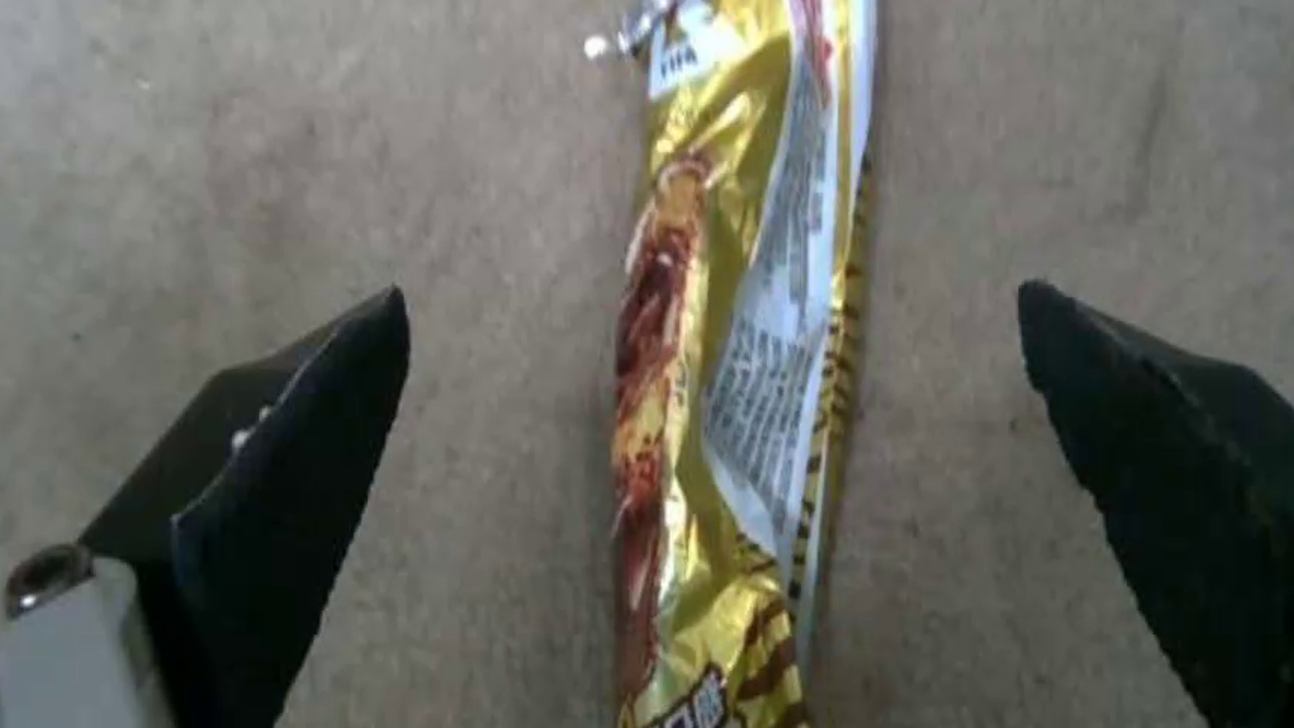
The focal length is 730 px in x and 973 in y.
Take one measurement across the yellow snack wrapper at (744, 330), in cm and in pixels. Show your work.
Physical size ≈ 5.1 cm
Opposite edges: (616, 328), (854, 333)
Size in pixels = √((854 - 616)² + (333 - 328)²) = 238 px
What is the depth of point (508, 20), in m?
0.202
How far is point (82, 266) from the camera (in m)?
0.186
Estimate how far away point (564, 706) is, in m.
0.146
